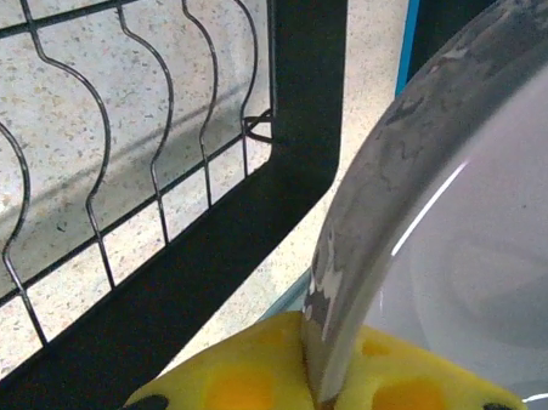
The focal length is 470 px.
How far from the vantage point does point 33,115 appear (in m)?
0.20

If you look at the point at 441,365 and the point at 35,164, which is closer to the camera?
the point at 441,365

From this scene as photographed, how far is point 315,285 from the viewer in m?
0.07

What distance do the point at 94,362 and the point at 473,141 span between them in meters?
0.19

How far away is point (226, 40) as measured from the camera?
276mm

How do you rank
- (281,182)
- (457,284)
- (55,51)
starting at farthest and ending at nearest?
(281,182) → (55,51) → (457,284)

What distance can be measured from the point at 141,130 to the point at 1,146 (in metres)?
0.07

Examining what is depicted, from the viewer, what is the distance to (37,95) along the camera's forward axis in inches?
7.61

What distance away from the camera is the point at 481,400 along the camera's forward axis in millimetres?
61

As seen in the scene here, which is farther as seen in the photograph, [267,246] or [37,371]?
[267,246]

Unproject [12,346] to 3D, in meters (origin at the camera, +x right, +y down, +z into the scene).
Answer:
(-0.116, 0.063, 0.225)

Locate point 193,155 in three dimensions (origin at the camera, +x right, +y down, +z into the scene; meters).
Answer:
(-0.047, -0.030, 0.287)

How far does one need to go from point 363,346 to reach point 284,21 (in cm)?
22.3

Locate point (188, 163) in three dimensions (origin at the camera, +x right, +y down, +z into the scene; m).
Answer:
(-0.050, -0.025, 0.285)

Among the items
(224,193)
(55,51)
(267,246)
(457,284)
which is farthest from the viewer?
(224,193)

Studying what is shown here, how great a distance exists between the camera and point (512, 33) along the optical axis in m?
0.06

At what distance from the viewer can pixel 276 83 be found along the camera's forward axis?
28.7cm

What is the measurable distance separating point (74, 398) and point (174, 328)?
45mm

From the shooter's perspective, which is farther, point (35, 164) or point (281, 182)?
point (281, 182)

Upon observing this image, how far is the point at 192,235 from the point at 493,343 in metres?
0.17

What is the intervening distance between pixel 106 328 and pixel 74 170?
7.1 cm

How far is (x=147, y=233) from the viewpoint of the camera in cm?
27.4

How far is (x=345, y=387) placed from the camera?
67mm
